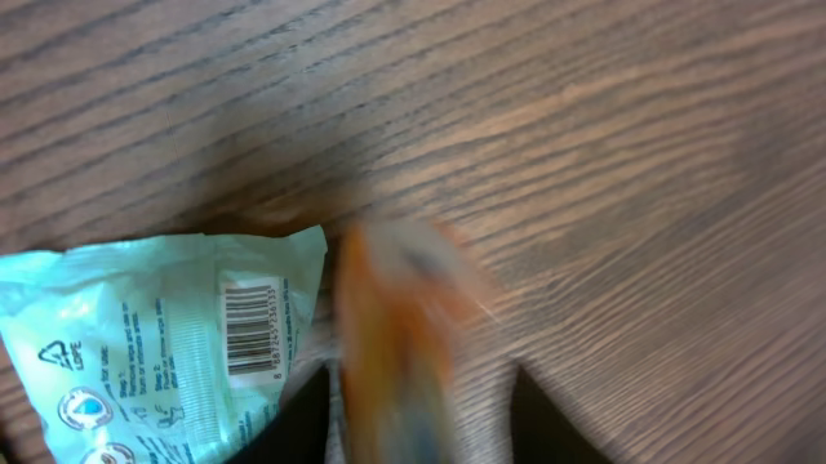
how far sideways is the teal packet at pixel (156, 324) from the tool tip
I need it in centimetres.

6.7 left

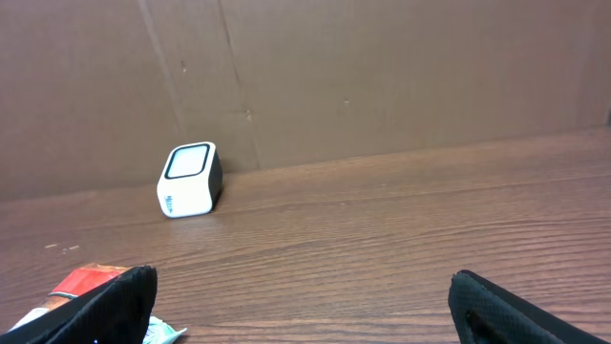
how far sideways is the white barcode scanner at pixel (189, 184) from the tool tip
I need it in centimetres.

18.7 left

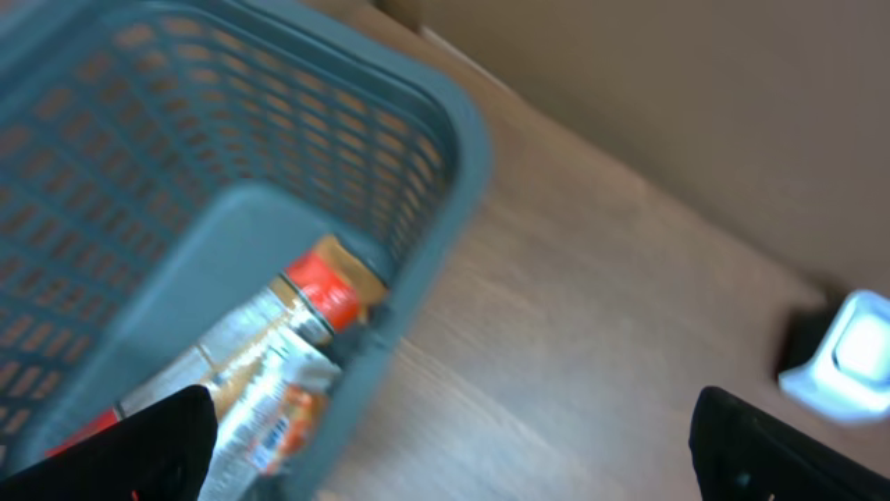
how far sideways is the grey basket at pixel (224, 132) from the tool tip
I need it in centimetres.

21.4 left

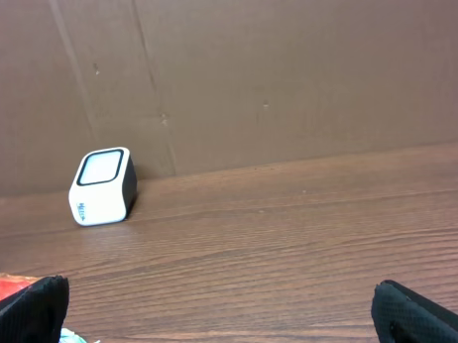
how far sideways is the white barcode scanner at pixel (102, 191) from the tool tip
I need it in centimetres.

18.7 left

